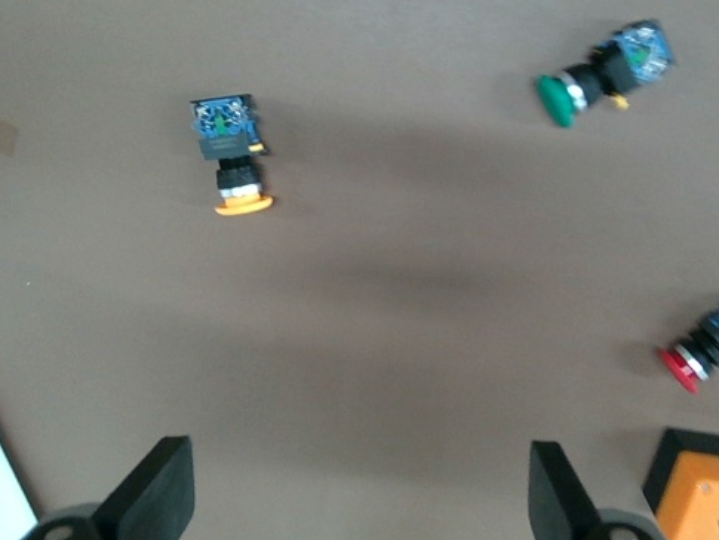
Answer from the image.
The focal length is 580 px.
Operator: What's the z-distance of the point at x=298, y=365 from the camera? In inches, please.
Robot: 18.5 in.
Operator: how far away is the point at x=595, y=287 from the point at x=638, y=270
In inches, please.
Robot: 1.3 in.
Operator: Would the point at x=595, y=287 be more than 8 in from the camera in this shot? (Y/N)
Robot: Y.
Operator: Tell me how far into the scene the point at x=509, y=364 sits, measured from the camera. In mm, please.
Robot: 451 mm.
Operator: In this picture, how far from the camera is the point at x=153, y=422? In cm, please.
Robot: 50.1 cm.
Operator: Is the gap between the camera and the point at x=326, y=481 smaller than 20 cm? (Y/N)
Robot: N.
